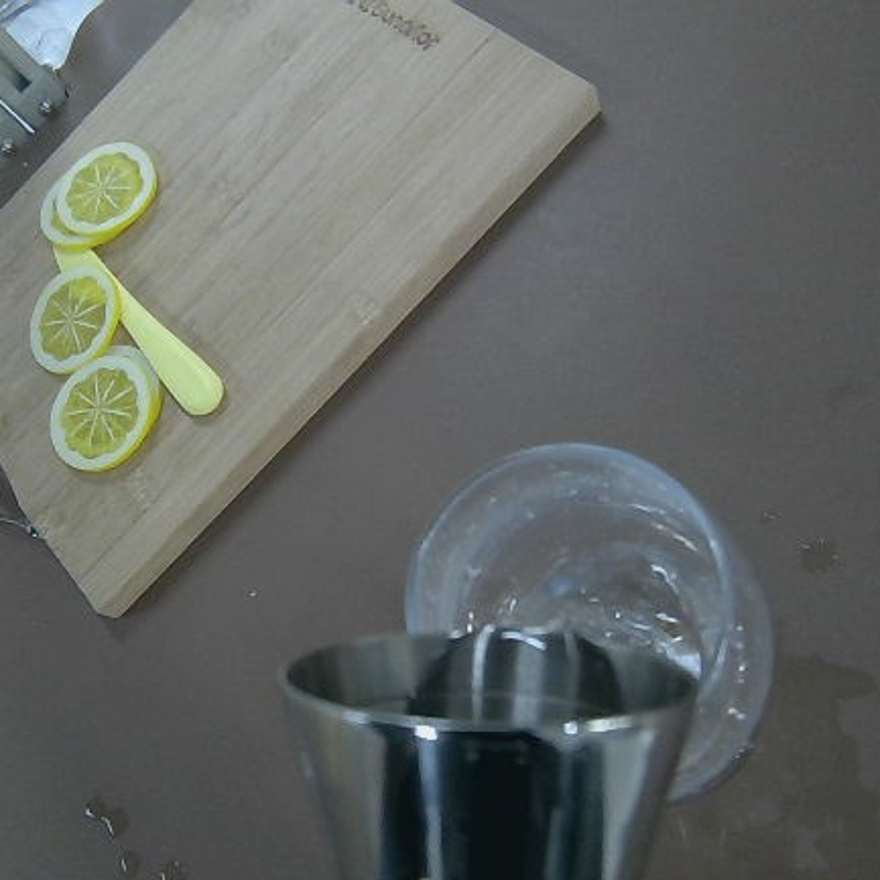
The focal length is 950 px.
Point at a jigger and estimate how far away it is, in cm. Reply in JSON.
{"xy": [492, 767], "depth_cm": 17.4}
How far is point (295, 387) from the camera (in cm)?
43.2
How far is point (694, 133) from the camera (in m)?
0.417
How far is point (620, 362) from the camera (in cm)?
39.7
